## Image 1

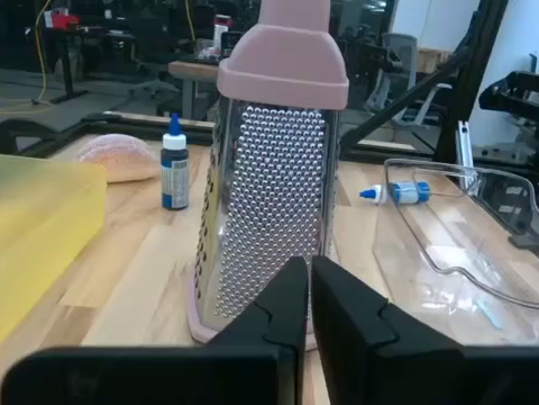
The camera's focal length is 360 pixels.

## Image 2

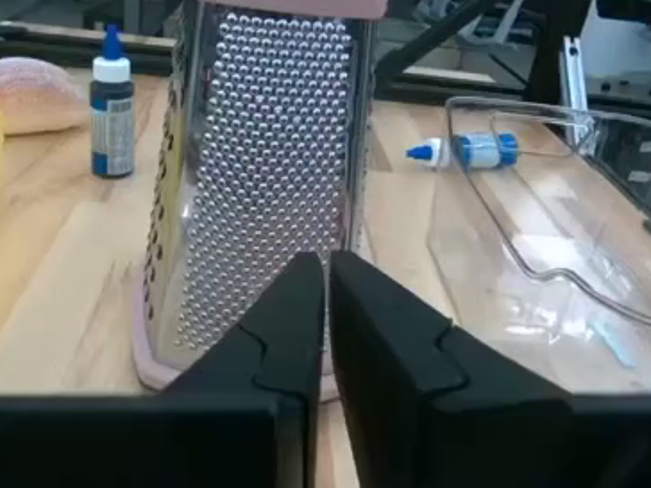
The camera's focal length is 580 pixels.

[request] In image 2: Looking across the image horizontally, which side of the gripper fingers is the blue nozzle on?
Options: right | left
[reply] left
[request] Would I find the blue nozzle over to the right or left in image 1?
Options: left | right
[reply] left
